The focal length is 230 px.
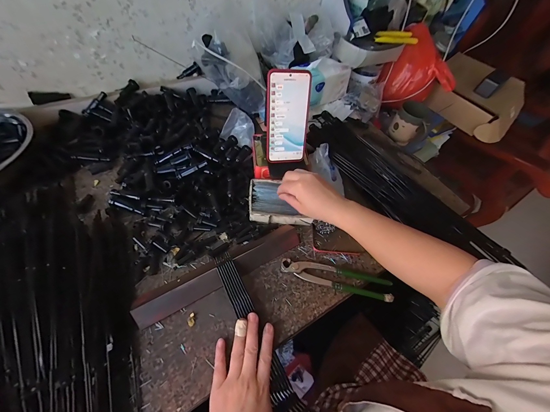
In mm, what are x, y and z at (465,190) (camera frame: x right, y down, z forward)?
(1049, -85, 1287)

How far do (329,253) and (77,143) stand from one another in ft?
1.89

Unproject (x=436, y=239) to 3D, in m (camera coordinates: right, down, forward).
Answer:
(0.233, 0.049, 0.337)

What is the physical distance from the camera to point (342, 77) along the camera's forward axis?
0.64 m

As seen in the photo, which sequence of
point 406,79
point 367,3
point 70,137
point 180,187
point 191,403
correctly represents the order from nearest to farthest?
1. point 191,403
2. point 180,187
3. point 70,137
4. point 367,3
5. point 406,79

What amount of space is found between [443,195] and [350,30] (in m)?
0.50

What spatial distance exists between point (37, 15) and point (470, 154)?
4.953ft

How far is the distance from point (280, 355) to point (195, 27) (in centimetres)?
118.3

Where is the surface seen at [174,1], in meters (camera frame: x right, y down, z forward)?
(-0.216, -0.437, 0.500)

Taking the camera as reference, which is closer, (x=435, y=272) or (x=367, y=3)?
(x=435, y=272)

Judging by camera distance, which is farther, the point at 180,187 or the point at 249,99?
the point at 249,99

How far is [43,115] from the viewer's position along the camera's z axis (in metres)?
0.49

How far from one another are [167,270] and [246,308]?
149 mm

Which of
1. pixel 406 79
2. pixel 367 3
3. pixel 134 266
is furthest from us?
pixel 406 79

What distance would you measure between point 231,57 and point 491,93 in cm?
88.2

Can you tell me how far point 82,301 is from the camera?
0.32 m

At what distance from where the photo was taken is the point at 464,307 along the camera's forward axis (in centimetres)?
27.4

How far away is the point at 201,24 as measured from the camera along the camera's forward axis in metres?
0.56

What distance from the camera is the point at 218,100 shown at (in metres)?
0.66

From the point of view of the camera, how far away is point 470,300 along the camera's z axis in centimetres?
27.0

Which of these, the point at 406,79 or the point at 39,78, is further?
the point at 406,79

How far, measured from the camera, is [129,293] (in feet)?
1.19

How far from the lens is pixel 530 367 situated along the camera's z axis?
0.644 ft
